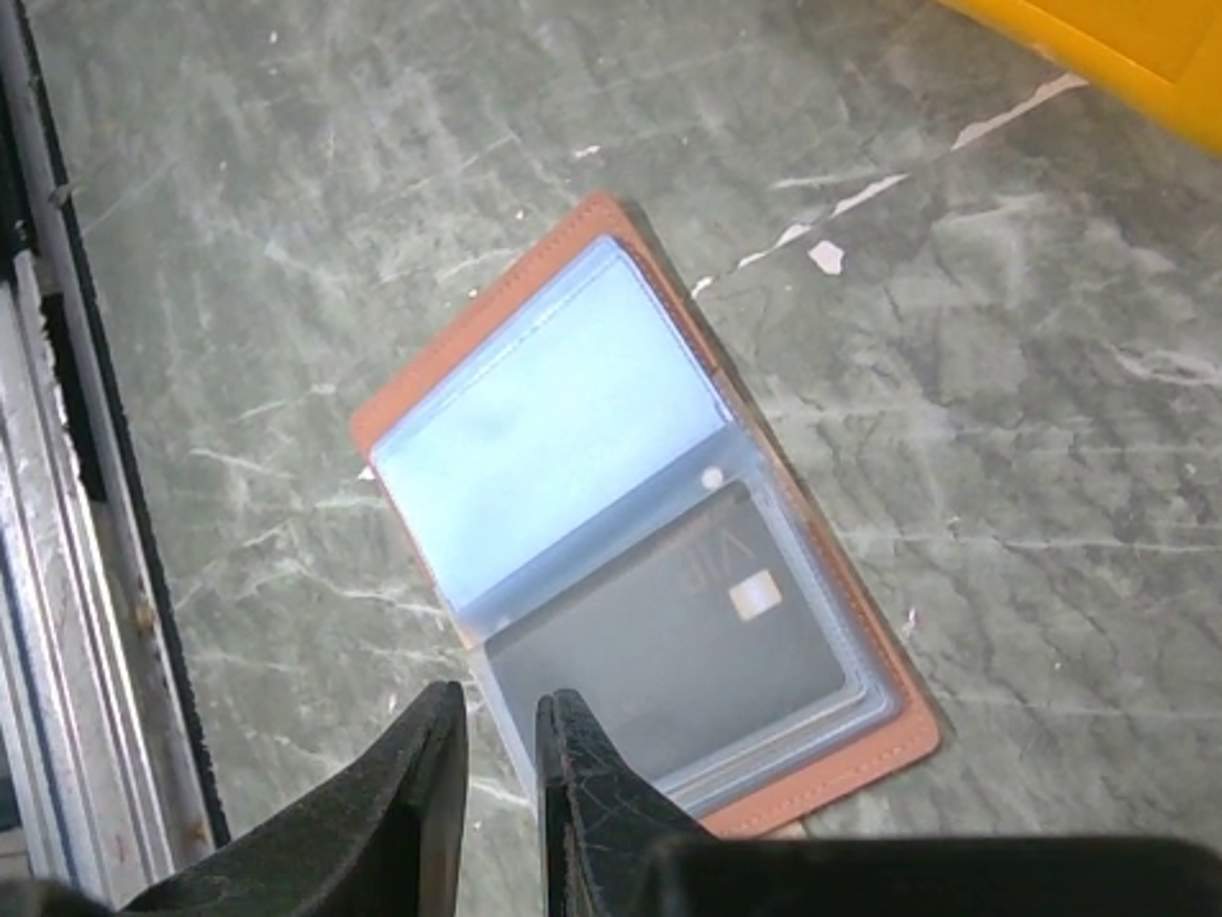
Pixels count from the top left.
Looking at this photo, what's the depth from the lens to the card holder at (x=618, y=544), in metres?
I'd estimate 0.253 meters.
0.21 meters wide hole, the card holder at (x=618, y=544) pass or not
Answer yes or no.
yes
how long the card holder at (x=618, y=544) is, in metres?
around 0.158 meters
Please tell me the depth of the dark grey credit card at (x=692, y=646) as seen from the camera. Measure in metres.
0.242 meters from the camera.
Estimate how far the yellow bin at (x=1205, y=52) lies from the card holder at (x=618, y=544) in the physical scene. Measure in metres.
I get 0.148 meters.
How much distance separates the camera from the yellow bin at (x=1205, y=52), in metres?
0.159 meters, roughly.
